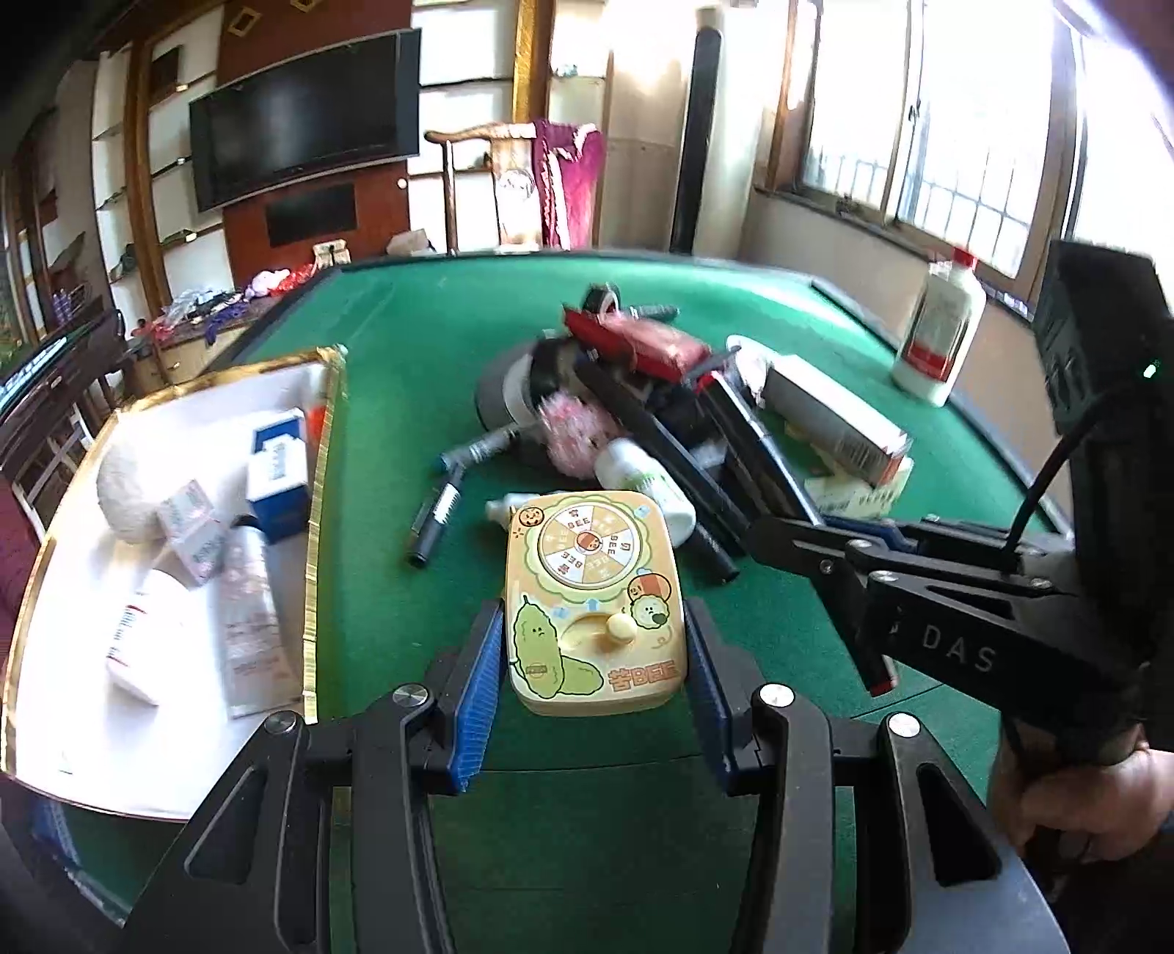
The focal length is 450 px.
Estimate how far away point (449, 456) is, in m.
0.260
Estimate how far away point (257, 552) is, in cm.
18.0
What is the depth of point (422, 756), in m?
0.063
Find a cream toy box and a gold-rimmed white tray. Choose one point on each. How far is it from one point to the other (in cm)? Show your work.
Cream toy box: at (595, 588), depth ≈ 11.2 cm
Gold-rimmed white tray: at (316, 514), depth ≈ 18.0 cm
Gap across the image ≈ 12.8 cm
Depth gap = 18.0 - 11.2 = 6.8 cm
Total distance = sqrt(gap across the image^2 + depth gap^2) = sqrt(12.8^2 + 6.8^2) = 14.5 cm
